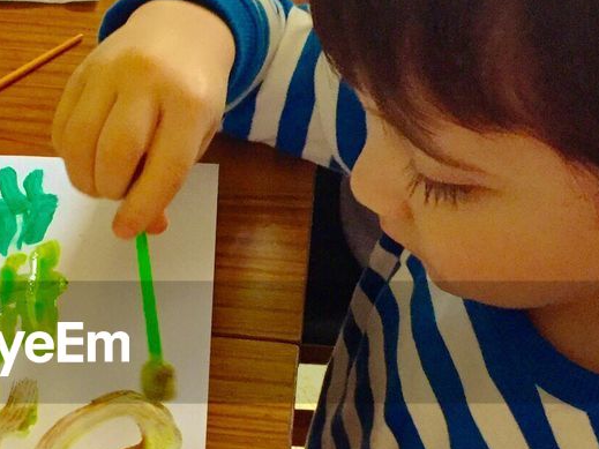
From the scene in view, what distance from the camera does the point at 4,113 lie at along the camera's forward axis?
0.80 metres

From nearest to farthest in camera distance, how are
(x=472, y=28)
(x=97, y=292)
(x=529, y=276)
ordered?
(x=472, y=28), (x=529, y=276), (x=97, y=292)

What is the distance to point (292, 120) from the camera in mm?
796

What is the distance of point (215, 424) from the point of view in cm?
63

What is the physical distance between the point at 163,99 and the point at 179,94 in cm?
1

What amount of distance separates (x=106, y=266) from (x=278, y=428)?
0.16 metres

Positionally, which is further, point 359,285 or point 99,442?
point 359,285

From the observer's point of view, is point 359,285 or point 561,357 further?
point 359,285

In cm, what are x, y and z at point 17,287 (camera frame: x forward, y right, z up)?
(69, -18, -4)

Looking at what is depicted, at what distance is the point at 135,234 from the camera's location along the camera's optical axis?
697 mm

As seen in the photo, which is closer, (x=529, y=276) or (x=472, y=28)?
(x=472, y=28)

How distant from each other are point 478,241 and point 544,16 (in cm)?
14

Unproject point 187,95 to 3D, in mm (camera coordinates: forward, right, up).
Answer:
(721, -72, 82)

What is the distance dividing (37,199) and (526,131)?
0.36 metres

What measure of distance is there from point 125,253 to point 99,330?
68mm

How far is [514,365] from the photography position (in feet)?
2.08

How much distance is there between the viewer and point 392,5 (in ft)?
1.62

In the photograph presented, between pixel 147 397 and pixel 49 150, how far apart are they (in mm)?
224

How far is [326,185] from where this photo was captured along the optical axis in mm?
975

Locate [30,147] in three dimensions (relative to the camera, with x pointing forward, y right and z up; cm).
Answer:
(78, -19, 5)

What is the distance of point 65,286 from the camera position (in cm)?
70

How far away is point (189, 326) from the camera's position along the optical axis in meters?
0.68

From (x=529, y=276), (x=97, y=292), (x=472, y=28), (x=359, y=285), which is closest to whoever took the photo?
(x=472, y=28)
